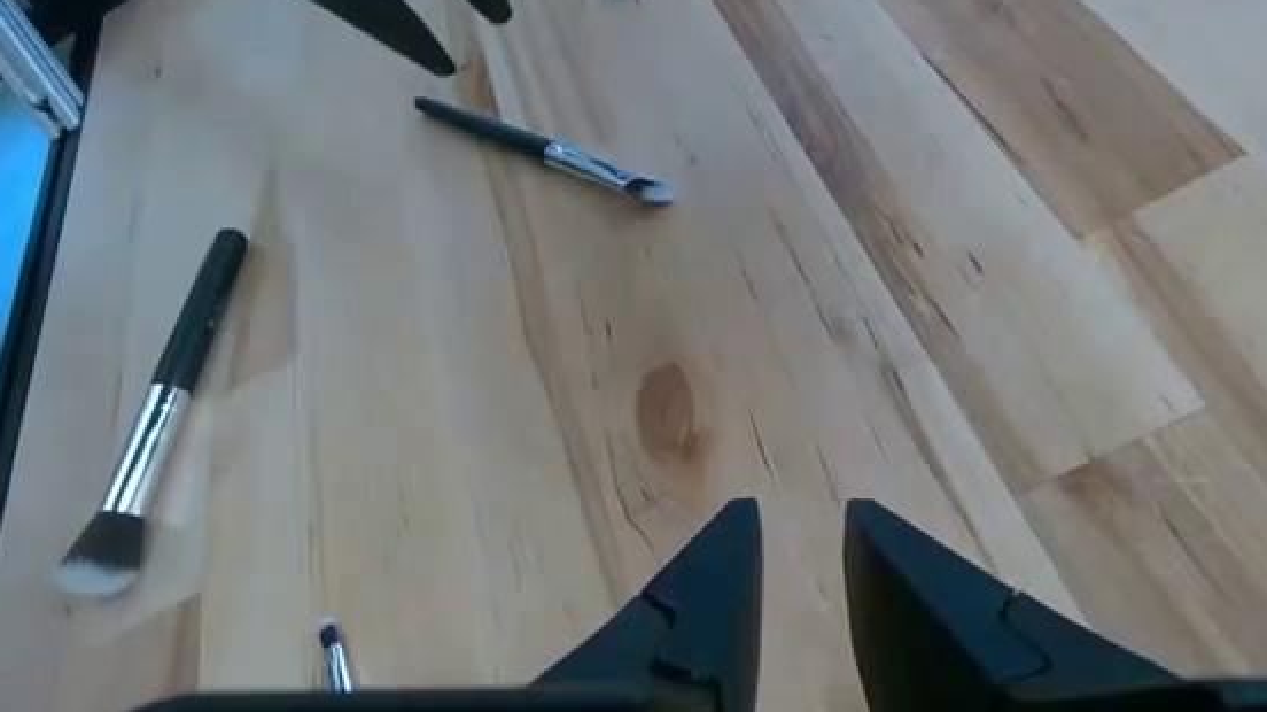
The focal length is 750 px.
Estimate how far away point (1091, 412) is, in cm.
16.0
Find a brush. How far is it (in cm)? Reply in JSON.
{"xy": [97, 573], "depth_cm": 22.7}
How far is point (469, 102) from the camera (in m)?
0.285
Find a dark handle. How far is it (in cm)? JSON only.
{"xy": [469, 122], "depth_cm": 27.3}
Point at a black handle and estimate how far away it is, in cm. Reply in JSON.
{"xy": [184, 357], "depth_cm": 26.4}
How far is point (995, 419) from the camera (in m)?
0.166
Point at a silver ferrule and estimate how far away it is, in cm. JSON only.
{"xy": [159, 421], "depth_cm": 25.4}
